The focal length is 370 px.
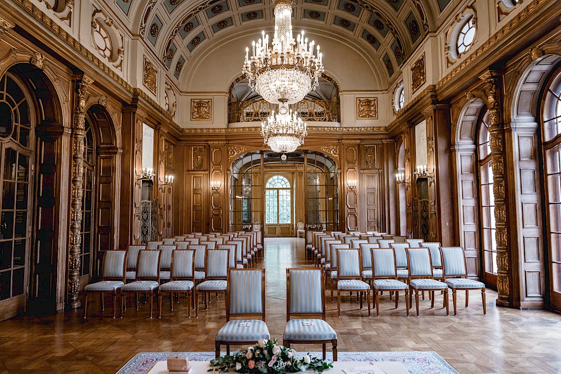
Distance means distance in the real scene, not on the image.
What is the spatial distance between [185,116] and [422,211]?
8357mm

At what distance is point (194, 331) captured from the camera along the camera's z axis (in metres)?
4.66

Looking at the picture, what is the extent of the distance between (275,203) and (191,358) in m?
18.9

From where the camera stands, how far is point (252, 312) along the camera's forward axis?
3797mm

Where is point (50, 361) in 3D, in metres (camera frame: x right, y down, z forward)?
(-2.30, 1.75, 3.67)

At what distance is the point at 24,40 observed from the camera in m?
5.04

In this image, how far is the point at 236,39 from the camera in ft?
42.6

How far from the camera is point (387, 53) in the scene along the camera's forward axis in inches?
467

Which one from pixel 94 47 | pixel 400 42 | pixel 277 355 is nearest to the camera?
pixel 277 355

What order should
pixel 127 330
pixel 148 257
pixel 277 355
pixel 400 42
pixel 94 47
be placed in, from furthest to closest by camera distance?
pixel 400 42
pixel 94 47
pixel 148 257
pixel 127 330
pixel 277 355

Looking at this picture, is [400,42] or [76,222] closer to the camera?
[76,222]

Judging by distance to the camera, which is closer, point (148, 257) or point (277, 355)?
point (277, 355)

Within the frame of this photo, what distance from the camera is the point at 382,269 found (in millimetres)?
5727

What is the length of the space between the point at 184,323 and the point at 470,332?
145 inches

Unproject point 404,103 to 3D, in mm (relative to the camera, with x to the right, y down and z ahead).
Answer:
(3658, -2472, 10867)

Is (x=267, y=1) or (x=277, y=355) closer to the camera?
(x=277, y=355)

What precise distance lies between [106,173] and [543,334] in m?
8.11

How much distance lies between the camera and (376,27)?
1143 centimetres

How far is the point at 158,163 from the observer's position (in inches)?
404

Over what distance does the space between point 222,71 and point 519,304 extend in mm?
11037

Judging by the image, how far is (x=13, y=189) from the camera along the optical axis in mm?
5523

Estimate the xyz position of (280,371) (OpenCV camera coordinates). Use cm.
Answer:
(0, 109, 218)

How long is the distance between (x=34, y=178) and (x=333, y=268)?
5089 millimetres
